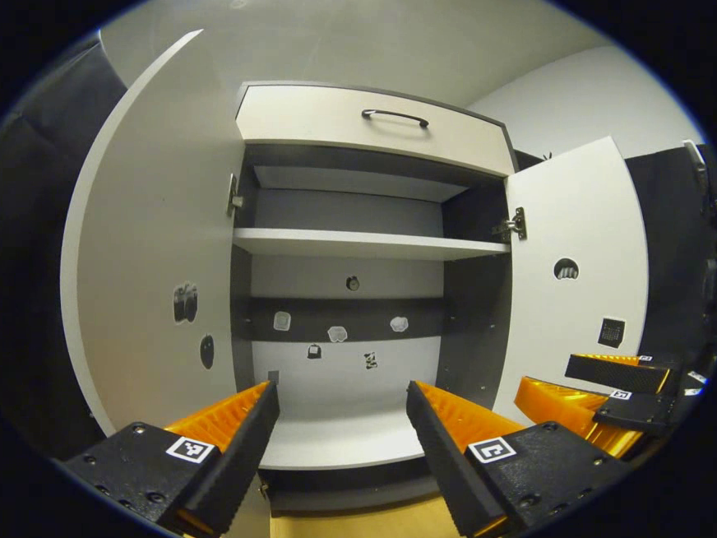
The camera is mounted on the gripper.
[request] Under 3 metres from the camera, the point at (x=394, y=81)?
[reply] yes
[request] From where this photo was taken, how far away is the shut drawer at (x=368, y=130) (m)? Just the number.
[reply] 0.331
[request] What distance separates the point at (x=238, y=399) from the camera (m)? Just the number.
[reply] 0.107
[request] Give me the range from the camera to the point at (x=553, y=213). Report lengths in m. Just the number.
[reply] 0.288
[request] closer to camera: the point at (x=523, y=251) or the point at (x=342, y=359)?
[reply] point at (x=523, y=251)
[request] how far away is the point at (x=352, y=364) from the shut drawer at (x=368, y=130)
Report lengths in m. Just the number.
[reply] 0.510
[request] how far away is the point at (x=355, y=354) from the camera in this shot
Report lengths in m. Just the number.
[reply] 0.542
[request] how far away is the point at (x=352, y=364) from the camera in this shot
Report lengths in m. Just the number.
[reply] 0.541
